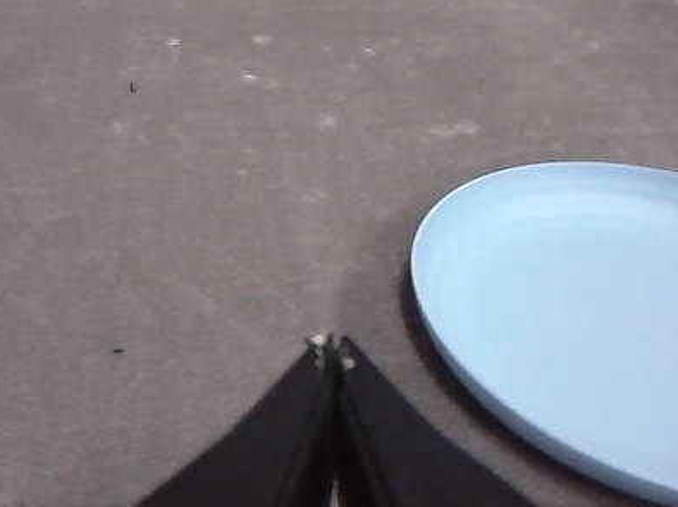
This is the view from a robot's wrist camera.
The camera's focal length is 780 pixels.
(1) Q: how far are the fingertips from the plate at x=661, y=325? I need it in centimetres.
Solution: 24.1 centimeters.
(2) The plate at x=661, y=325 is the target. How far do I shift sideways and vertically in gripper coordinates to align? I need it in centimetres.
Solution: Right 13.8 centimeters and down 9.0 centimeters.
